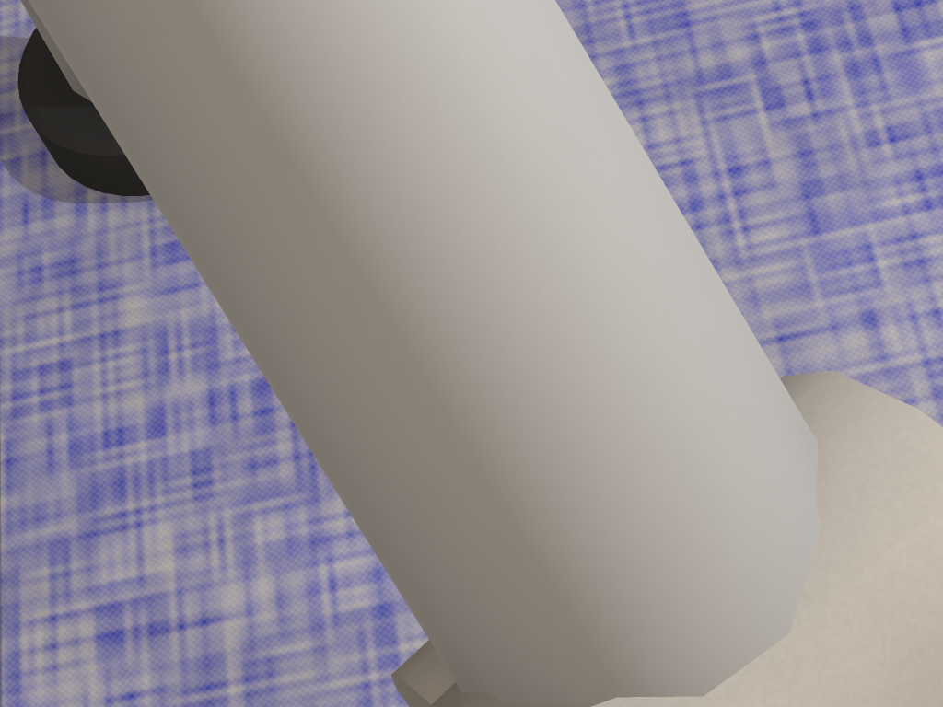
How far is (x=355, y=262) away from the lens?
0.754 feet

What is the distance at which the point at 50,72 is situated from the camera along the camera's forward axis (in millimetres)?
811

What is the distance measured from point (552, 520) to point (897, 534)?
1.62 inches

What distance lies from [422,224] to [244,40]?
28 millimetres

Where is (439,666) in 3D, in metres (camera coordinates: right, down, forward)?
(-0.008, 0.080, 0.528)

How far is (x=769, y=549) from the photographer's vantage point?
238 millimetres

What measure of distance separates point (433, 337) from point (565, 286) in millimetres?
16

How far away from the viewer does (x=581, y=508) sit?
23.2 centimetres

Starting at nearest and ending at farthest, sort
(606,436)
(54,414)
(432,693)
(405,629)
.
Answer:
1. (606,436)
2. (432,693)
3. (405,629)
4. (54,414)

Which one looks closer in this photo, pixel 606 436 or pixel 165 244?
pixel 606 436

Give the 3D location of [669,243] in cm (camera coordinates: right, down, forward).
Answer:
(2.3, -1.3, 24.2)

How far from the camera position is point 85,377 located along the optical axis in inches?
30.49

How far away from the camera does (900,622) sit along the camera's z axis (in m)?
0.235

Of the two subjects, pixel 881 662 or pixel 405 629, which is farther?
pixel 405 629

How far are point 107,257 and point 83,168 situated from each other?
36mm

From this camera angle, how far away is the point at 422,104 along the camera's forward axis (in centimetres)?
22.7

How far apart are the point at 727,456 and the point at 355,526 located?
0.489 m

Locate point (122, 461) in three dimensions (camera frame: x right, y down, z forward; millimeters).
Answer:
(-127, 39, 752)

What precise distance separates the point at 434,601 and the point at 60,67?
0.583 metres

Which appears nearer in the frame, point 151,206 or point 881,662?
point 881,662

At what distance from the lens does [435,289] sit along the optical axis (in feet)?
0.751

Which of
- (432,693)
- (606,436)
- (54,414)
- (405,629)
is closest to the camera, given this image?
(606,436)

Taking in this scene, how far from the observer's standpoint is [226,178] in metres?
0.233
